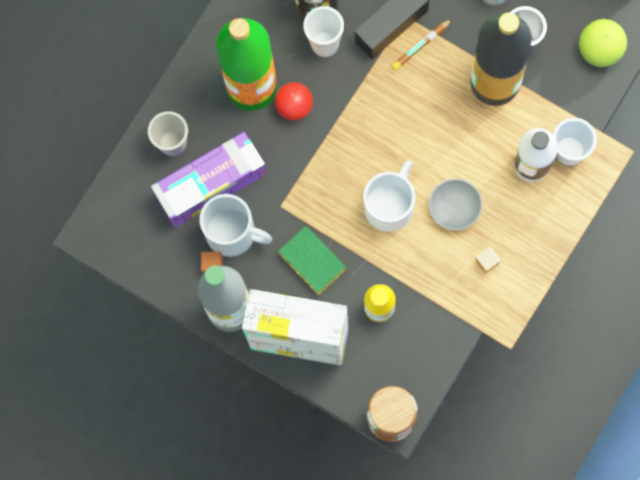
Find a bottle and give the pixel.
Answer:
[223, 297]

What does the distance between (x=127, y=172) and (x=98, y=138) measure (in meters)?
0.869

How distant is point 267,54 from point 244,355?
0.517m

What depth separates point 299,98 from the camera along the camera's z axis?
2985 millimetres

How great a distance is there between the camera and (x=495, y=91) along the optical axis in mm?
2947

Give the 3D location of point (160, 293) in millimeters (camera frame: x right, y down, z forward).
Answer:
(-275, 92, 2977)

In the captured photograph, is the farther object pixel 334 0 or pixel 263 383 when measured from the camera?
pixel 263 383

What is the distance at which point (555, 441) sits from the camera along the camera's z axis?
369.6cm

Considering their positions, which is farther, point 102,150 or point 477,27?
point 102,150

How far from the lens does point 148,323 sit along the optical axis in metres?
3.777

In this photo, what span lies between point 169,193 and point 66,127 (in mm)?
1003

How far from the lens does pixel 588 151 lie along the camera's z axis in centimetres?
294.8

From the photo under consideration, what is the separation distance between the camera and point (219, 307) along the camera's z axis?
276.6 centimetres

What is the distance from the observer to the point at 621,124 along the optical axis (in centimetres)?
384.5

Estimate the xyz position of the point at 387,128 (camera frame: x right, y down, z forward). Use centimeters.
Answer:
(11.8, -19.5, 302.7)

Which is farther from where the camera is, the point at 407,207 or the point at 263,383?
the point at 263,383

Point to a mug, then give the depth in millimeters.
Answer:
[389,200], 2994 millimeters

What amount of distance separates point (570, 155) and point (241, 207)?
1.899 feet

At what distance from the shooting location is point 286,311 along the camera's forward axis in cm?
274.7
